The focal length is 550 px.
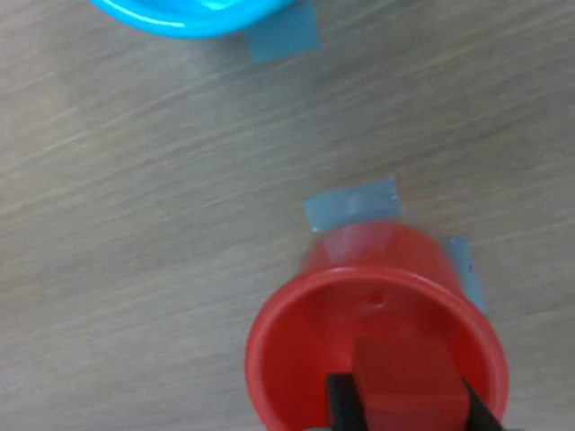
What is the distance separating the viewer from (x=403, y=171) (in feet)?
0.818

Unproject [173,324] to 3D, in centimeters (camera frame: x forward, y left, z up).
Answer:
(30.1, 6.2, -5.9)

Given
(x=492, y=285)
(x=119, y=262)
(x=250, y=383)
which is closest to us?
(x=250, y=383)

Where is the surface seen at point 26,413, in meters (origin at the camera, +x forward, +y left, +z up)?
(0.345, 0.162, -0.122)

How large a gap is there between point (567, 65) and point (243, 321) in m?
0.191

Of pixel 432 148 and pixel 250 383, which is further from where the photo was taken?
pixel 432 148

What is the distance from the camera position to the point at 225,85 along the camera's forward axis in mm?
253

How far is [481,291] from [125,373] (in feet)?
0.661

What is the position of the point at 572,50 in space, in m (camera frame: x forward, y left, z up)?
(0.221, -0.114, 0.066)

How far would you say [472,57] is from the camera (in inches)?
9.01

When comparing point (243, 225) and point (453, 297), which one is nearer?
point (453, 297)

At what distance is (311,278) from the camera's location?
194mm

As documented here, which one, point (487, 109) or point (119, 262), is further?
point (119, 262)

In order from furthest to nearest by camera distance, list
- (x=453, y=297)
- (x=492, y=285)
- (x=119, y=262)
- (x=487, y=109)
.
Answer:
(x=119, y=262)
(x=492, y=285)
(x=487, y=109)
(x=453, y=297)

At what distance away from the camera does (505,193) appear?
0.244 m

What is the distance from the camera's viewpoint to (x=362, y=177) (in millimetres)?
254

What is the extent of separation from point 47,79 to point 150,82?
0.053 m

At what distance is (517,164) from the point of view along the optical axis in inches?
9.41

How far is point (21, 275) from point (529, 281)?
266mm

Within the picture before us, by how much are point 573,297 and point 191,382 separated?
0.201m

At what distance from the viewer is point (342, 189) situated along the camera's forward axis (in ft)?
0.846

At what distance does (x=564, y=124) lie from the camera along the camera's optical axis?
0.230 metres

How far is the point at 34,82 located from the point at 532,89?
229mm
